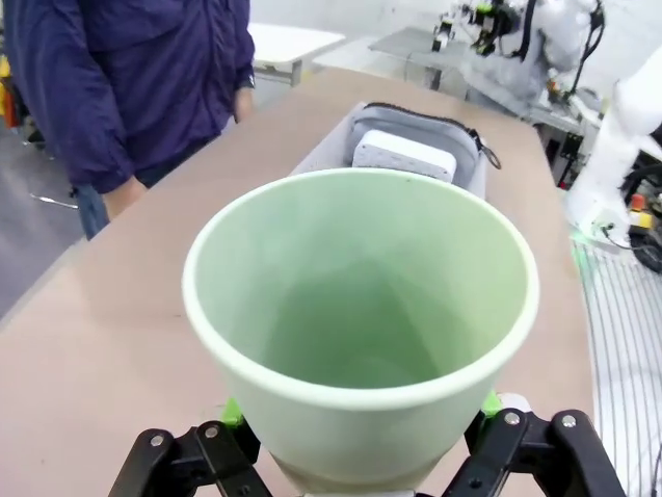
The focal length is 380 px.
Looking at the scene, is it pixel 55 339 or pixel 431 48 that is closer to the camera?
pixel 55 339

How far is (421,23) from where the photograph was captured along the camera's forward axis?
8.962 feet

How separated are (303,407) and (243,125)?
64.6cm

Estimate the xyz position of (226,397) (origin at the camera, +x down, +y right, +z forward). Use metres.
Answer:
(0.122, -0.086, 0.284)

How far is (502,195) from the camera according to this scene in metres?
0.57

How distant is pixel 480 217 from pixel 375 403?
65 mm

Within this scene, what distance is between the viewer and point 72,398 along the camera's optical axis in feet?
0.83

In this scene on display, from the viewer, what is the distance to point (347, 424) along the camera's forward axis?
64 mm

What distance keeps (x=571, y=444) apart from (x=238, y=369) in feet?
0.30

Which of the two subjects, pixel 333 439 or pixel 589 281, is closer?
pixel 333 439

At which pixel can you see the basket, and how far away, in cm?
(377, 301), 13.8 cm

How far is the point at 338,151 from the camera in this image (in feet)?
1.65

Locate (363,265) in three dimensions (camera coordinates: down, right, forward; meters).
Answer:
(0.006, 0.011, 0.131)

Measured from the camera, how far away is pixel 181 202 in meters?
0.46

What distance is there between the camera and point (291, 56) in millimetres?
1076

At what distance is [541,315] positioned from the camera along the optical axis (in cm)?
39.1

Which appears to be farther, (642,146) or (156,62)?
(642,146)

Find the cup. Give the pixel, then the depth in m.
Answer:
[362, 322], 0.145 m

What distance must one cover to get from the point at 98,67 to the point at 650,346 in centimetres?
107.8
